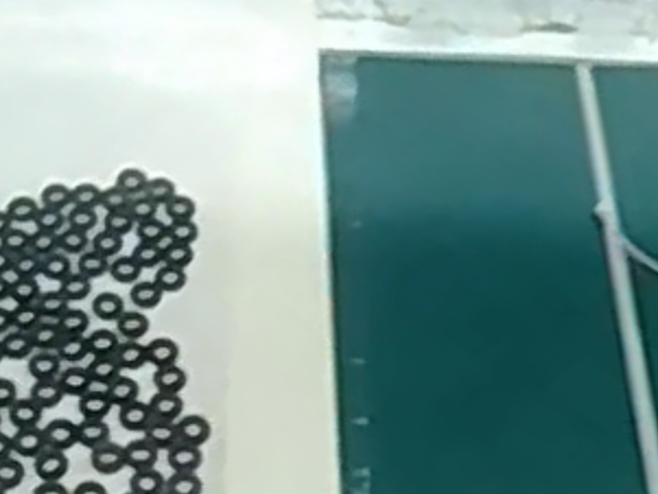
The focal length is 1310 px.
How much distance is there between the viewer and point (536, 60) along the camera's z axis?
525mm

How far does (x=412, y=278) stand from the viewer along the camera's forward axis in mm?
456

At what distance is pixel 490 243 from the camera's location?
0.469 meters

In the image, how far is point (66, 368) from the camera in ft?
1.362

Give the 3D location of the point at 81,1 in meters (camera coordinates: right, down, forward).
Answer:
(-0.097, -0.096, 0.512)

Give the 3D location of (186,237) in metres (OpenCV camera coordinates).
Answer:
(-0.049, -0.003, 0.454)

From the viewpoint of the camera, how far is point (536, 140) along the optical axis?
498 mm

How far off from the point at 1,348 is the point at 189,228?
8.0cm

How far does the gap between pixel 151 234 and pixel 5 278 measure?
5.3 centimetres

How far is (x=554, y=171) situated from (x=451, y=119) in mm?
41

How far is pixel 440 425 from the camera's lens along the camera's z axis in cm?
42.3

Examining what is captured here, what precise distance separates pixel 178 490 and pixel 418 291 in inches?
4.35

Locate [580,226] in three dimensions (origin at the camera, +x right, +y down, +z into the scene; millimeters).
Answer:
(85, -7, 477)

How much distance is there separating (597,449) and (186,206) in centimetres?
15.7

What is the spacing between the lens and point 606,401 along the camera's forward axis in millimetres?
437

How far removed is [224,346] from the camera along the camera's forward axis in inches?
16.83

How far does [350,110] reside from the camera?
49.5cm
